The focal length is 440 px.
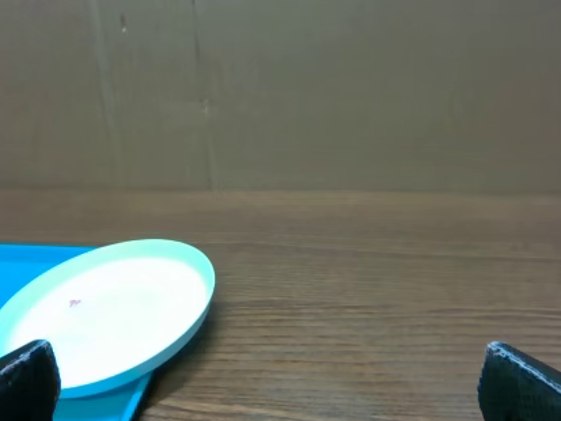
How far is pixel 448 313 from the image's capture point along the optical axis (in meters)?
0.38

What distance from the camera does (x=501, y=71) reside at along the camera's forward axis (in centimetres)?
53.8

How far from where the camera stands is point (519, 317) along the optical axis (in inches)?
14.82

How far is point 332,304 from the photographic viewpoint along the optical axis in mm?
398

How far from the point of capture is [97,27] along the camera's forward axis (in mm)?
572

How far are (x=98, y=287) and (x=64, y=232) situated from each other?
0.546 feet

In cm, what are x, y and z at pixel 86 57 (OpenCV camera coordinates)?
(-26.7, -21.0, 59.1)

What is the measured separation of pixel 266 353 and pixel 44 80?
0.52 meters

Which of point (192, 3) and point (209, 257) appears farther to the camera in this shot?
point (192, 3)

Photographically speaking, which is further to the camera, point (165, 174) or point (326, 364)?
point (165, 174)

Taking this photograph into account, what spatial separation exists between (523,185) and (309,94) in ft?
1.02

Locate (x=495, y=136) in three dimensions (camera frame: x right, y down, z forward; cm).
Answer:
(27.5, -9.5, 57.2)

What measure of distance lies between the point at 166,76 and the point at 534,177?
1.667 feet

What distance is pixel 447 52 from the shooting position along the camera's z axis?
0.54 metres

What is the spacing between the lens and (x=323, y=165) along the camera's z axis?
24.20 inches

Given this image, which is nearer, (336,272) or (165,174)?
(336,272)

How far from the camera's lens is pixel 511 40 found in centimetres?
52.2

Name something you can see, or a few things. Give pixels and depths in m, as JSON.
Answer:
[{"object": "light blue plate", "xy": [101, 315], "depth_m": 0.376}, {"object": "cardboard wall", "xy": [270, 69], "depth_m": 0.570}]
